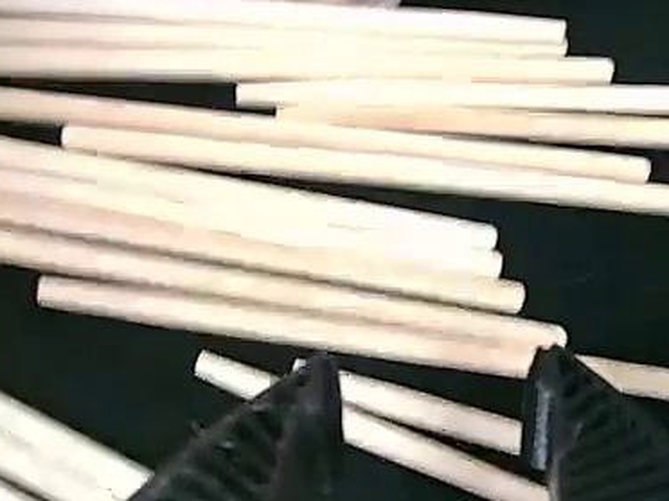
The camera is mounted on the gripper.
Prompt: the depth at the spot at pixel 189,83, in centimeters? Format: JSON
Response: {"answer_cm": 18.0}

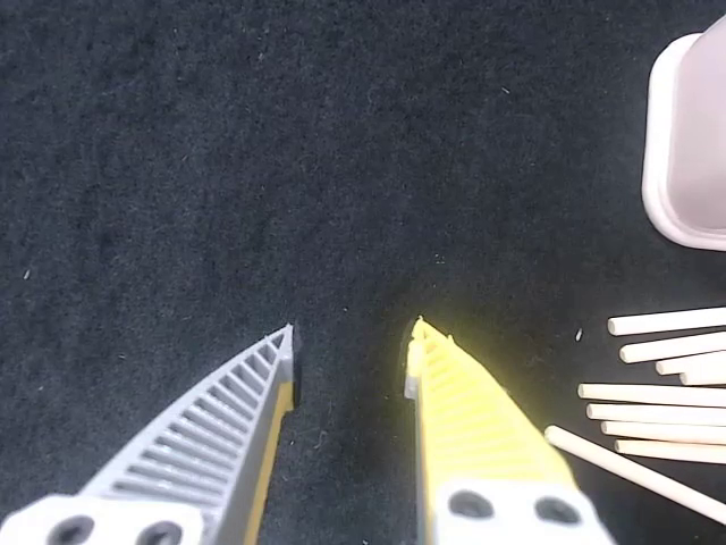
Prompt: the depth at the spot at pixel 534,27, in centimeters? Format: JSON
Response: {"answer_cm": 17.6}

